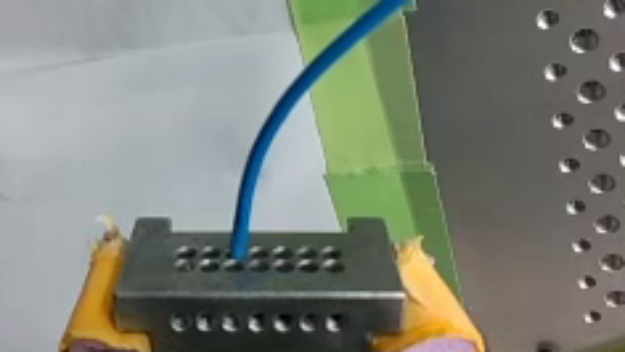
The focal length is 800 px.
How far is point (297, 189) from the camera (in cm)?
33.3
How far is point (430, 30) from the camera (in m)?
0.273
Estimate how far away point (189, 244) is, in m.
0.125
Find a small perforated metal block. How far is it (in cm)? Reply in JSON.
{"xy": [263, 284], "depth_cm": 11.6}
